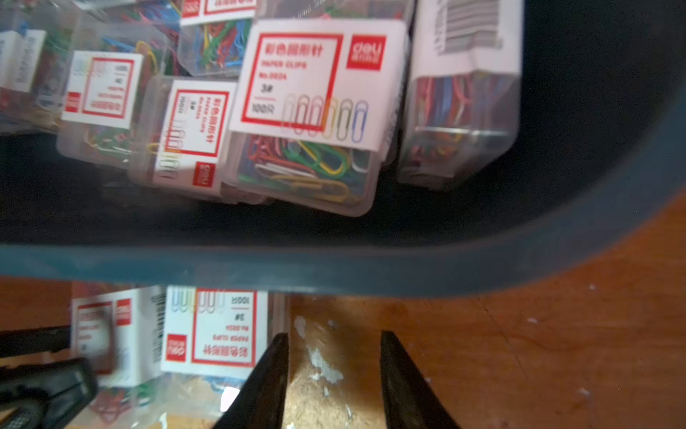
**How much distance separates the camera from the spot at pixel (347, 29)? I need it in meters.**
Approx. 0.072 m.

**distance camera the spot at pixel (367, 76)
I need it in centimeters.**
Approx. 6.8 cm.

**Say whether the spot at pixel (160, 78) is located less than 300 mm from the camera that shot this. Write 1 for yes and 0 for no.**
1

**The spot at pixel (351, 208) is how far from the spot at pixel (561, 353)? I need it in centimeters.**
Approx. 10.1 cm.

